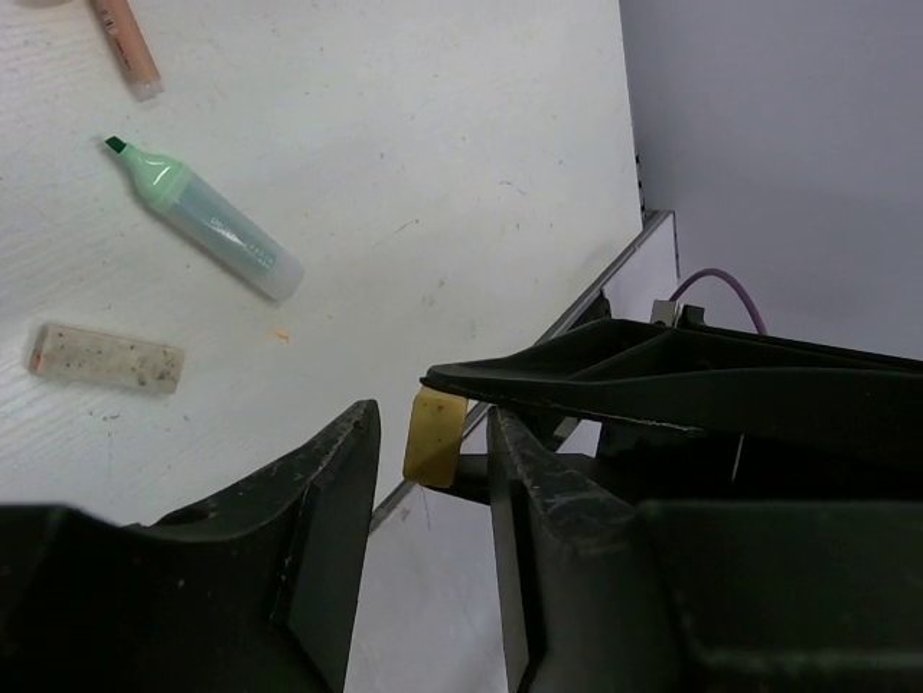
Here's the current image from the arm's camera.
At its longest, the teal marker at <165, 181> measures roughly 103 millimeters.
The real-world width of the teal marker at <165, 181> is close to 22 millimeters.
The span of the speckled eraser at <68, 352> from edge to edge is 20 millimeters.
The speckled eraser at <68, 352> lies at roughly 219 millimeters from the camera.
